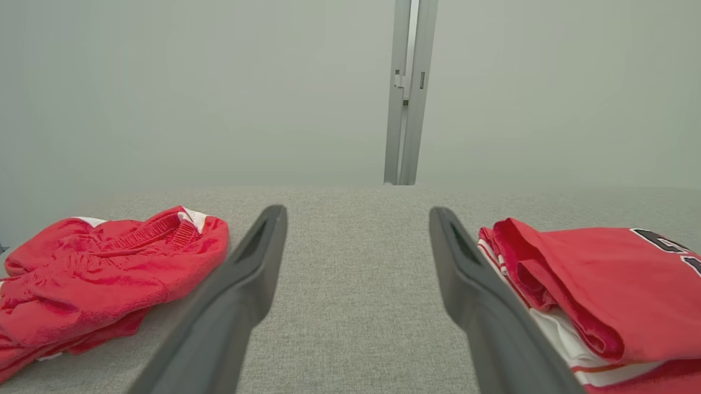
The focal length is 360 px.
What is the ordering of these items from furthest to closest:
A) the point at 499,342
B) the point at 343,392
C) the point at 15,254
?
the point at 15,254
the point at 343,392
the point at 499,342

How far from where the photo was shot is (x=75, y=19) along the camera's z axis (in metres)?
0.683

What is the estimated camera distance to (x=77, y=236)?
35.6 centimetres

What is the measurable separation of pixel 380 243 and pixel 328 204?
4.52 inches

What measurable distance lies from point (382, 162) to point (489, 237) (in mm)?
523

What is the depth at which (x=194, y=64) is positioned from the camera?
2.417 ft

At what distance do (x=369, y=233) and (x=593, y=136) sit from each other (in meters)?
0.750

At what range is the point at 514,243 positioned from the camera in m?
0.323

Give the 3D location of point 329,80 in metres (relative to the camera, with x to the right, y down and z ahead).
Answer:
(-0.044, -0.254, 0.770)

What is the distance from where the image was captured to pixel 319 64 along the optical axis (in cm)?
75.5

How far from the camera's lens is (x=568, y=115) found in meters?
0.827

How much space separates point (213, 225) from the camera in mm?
373

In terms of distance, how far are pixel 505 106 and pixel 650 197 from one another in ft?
1.176

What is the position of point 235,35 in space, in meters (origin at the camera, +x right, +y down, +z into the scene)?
(-0.234, -0.330, 0.720)

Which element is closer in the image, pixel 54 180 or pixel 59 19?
pixel 59 19

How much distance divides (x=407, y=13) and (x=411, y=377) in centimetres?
69.8

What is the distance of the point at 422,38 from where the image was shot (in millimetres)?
739

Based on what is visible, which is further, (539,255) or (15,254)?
(15,254)

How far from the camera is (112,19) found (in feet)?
2.263

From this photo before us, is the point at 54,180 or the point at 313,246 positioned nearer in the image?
the point at 313,246

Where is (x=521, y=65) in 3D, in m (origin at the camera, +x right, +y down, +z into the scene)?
(0.374, -0.288, 0.772)

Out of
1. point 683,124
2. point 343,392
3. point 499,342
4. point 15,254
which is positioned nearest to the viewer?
point 499,342

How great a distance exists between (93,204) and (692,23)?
3.982 feet
